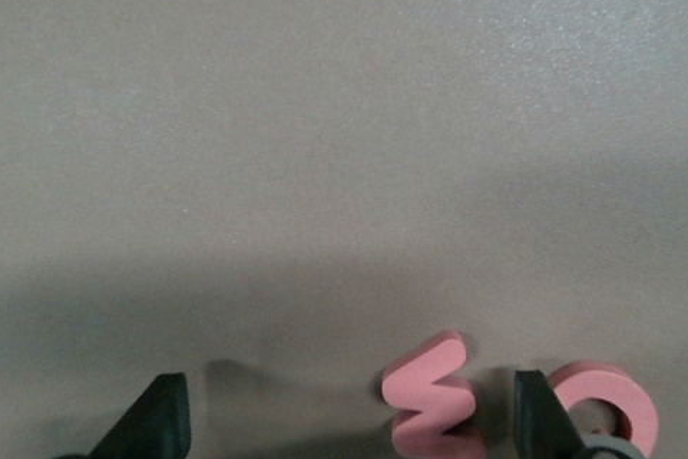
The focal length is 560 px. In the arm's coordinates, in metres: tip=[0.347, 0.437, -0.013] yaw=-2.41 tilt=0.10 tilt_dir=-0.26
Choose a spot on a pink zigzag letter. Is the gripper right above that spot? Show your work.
Pink zigzag letter: pixel (432, 400)
Where the gripper would land: (352, 379)
Offset right in the picture ~ 0.023 m
Offset up in the picture ~ -0.002 m
Picture right, in the arm's axes = (cos(yaw), sin(yaw)) = (cos(-2.41), sin(-2.41)) = (-0.744, -0.668)
Picture up, in the arm's axes = (-sin(yaw), cos(yaw)) = (0.668, -0.744)
Move = offset right * picture right + offset up * picture up = 0.023 * (-0.744, -0.668) + (-0.002) * (0.668, -0.744) = (-0.018, -0.014) m
New position = tip + move = (0.347, 0.437) + (-0.018, -0.014) = (0.329, 0.423) m
Distance to move = sqrt((-0.018)**2 + (-0.014)**2) = 0.023 m
Lined up (within 0.02 m)? 0.023 >= 0.02, so no
